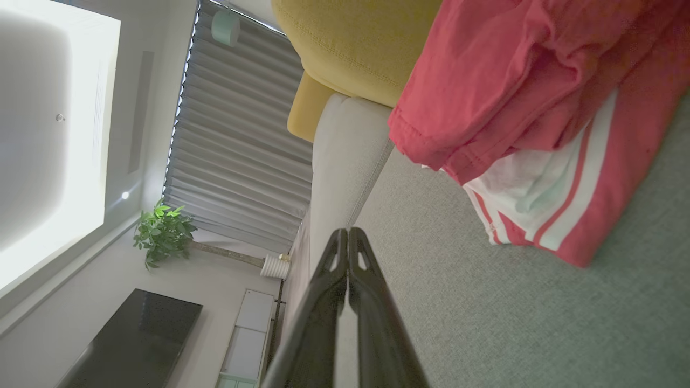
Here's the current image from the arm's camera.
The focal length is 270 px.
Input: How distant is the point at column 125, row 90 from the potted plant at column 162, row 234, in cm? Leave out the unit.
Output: 166.4
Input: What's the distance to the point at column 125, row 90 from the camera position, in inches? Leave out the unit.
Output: 109.8
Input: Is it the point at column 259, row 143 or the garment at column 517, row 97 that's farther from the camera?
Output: point at column 259, row 143
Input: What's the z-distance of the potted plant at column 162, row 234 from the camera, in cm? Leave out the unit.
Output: 323.4
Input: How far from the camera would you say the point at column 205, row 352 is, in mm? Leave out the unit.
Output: 2596
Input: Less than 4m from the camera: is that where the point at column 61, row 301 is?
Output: yes
